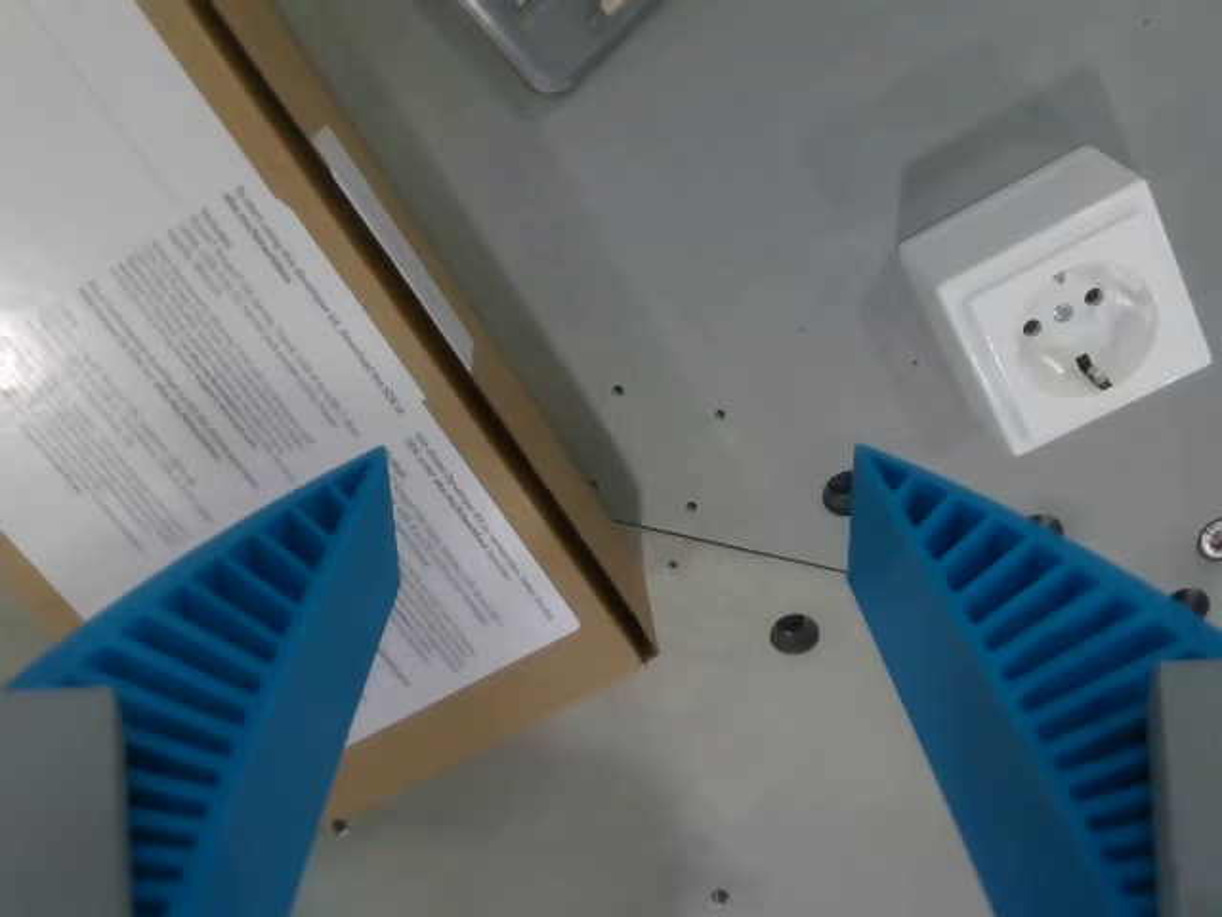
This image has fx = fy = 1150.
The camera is 362 millimetres above the table.
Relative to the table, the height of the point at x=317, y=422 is 59 millimetres.
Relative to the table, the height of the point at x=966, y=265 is 41 millimetres.
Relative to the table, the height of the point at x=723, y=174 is 0 millimetres.
